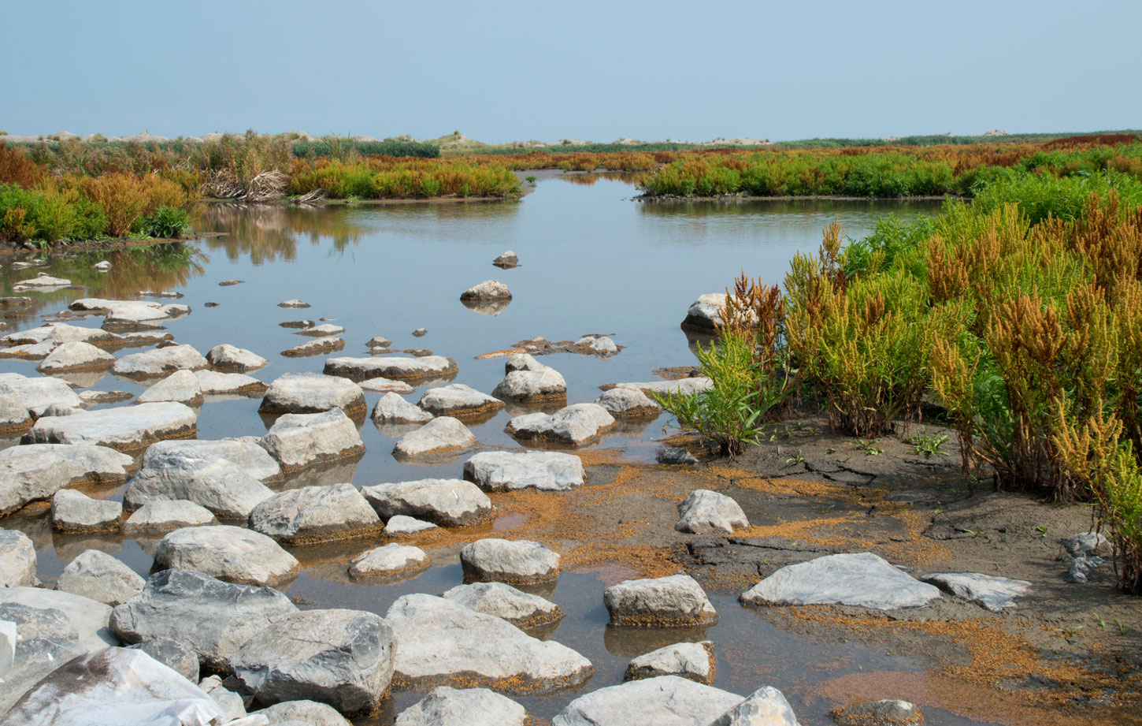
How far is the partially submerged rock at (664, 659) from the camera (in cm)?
371.3
